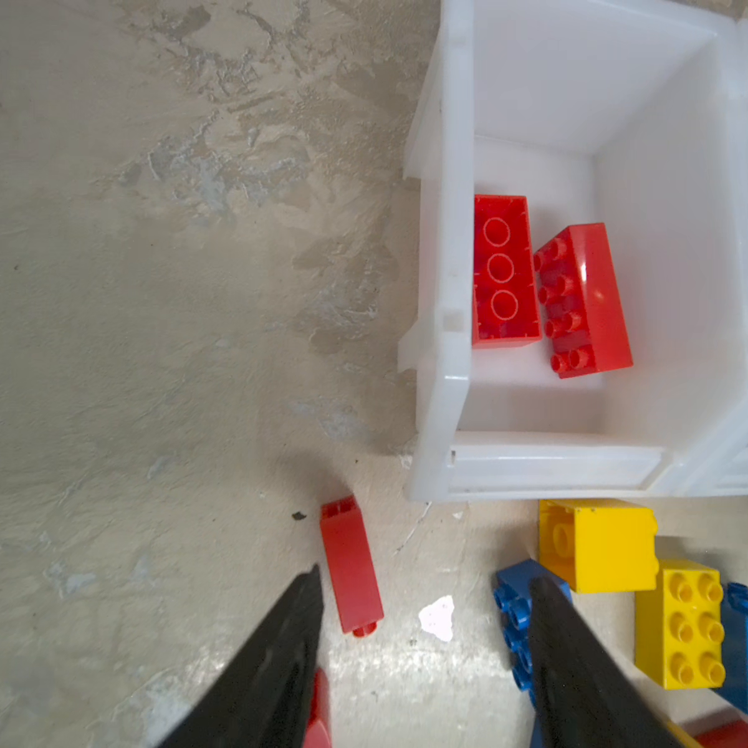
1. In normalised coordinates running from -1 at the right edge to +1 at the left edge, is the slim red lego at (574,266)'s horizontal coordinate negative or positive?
negative
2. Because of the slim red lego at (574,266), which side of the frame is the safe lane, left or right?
left
